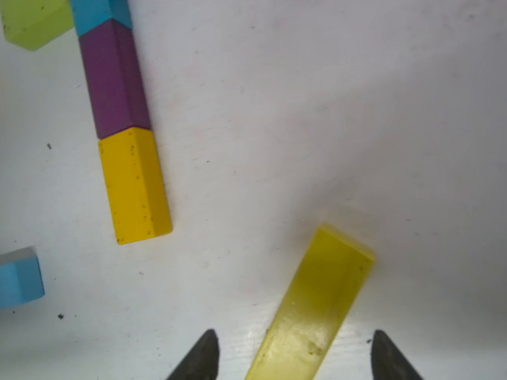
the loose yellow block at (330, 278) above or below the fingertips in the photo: Above
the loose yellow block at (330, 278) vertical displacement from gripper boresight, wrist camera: Up: 0.3 centimetres
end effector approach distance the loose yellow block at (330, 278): 2.8 centimetres
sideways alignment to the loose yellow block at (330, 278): Right: 1.8 centimetres
